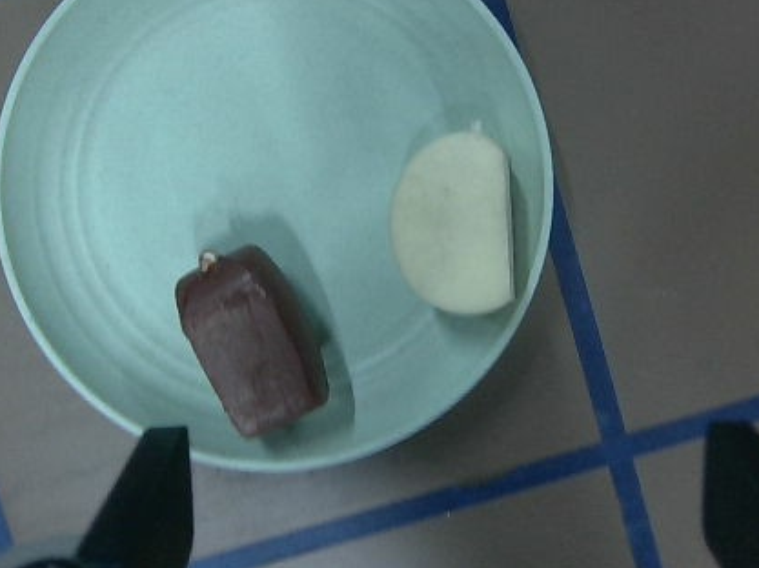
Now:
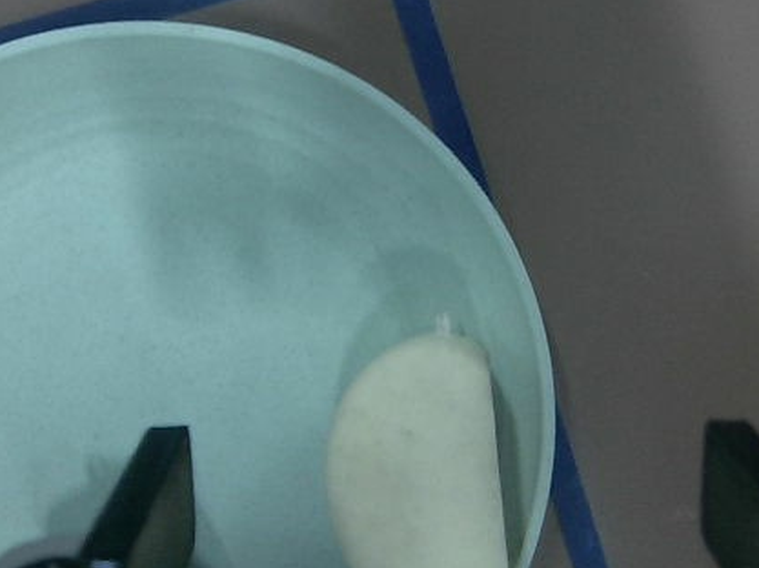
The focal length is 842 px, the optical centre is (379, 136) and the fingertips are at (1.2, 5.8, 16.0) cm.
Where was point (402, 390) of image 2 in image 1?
[443, 162]
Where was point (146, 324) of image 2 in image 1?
[271, 126]
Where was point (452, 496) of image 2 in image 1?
[474, 229]
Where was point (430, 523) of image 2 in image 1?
[458, 246]
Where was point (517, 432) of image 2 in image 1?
[527, 207]
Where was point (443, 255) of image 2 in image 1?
[479, 85]
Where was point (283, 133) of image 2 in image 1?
out of view
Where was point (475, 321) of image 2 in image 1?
[500, 131]
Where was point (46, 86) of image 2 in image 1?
out of view
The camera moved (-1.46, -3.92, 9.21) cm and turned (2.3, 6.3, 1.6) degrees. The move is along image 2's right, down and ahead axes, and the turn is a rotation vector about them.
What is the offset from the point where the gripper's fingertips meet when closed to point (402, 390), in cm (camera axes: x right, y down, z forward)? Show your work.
Same point in image 1: (443, 162)
Lens distortion: small
Without the rotation = (443, 162) rotated by (-2.3, -6.3, -1.6) degrees = (351, 195)
Disparity in y = 195 − 390 = -195 px
Pixels from centre = 195 − 136 = 59 px
Depth = (focal length × move down − pixels from centre × move ahead) / disparity = (842 × (-3.92) − 59 × 9.21) / (-195) = (-3300.64 − 543.39) / (-195) = -3844.03 / (-195) = 19.7 cm
Right of the camera = (x − centre x) × depth / focal length = (402 − 379) × 19.7 / 842 = 0.5 cm
Down from the camera = (y − centre y) × depth / focal length = (390 − 136) × 19.7 / 842 = 5.9 cm
From the fingertips = (right, down, depth) − fingertips = (0.5, 5.9, 19.7) − (1.2, 5.8, 16.0) = (-0.7, 0.1, 3.7) cm
Between the fingers? no
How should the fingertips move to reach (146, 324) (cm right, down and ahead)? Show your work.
Same point in image 1: (271, 126)
Lens distortion: small
Without the rotation = (271, 126) rotated by (-2.3, -6.3, -1.6) degrees = (175, 164)
Disparity in y = 164 − 324 = -160 px
Pixels from centre = 164 − 136 = 28 px
Depth = (focal length × move down − pixels from centre × move ahead) / disparity = (842 × (-3.92) − 28 × 9.21) / (-160) = (-3300.64 − 257.88) / (-160) = -3558.52 / (-160) = 22.2 cm
Right of the camera = (x − centre x) × depth / focal length = (146 − 379) × 22.2 / 842 = -6.1 cm
Down from the camera = (y − centre y) × depth / focal length = (324 − 136) × 22.2 / 842 = 5.0 cm
From the fingertips = (right, down, depth) − fingertips = (-6.1, 5.0, 22.2) − (1.2, 5.8, 16.0) = (-7.3, -0.8, 6.2) cm
Between the fingers? no
